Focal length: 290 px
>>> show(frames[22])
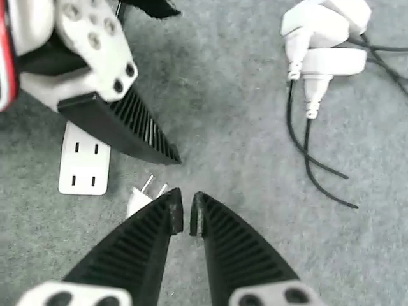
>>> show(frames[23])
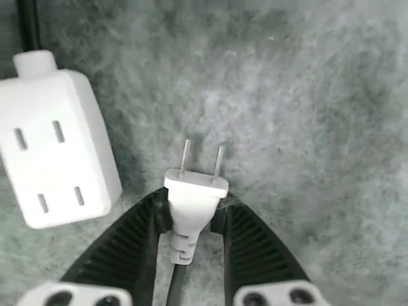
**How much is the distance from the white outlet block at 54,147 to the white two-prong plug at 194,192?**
about 0.053 m

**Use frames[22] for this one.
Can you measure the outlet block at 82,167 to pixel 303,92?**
about 0.209 m

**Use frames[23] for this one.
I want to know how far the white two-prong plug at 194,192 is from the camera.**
about 0.114 m

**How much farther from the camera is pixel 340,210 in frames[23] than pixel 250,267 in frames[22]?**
0.052 m

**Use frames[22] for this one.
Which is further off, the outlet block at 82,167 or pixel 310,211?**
pixel 310,211

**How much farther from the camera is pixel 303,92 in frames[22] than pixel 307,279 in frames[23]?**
0.200 m

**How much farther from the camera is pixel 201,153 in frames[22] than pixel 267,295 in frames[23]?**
0.177 m

